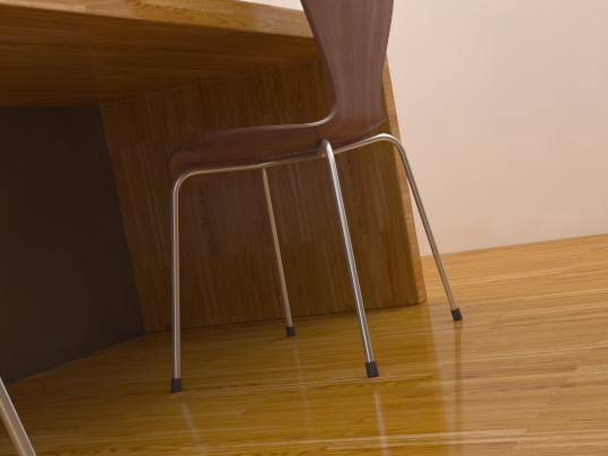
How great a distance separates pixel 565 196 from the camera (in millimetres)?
2920

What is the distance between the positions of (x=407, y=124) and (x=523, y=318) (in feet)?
4.76

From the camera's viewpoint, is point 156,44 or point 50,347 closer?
point 156,44

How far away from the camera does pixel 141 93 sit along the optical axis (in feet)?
7.67

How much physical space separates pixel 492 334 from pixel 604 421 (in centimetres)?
61

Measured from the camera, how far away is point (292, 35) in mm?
1785

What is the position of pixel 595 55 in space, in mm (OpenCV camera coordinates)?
(833, -494, 2833)

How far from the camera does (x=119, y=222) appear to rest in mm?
2457

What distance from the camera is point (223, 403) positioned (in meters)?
1.51

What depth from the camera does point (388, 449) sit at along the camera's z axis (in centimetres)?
111

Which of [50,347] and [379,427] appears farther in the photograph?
[50,347]

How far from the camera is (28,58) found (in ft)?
5.17

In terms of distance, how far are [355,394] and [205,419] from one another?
22 cm

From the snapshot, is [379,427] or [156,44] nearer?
[379,427]

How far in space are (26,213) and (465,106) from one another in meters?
1.40

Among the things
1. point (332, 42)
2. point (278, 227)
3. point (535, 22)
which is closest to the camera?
point (332, 42)

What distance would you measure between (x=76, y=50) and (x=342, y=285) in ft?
2.86

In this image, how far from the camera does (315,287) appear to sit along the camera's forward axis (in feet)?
7.41

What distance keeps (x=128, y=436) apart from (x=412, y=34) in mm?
1965

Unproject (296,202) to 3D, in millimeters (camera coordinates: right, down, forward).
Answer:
(-16, -56, 2251)

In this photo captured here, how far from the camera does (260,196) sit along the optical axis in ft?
7.52

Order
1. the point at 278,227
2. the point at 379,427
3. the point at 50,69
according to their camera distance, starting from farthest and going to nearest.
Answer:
the point at 278,227, the point at 50,69, the point at 379,427

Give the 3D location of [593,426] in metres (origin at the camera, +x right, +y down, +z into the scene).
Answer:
(0.31, 0.21, 1.05)
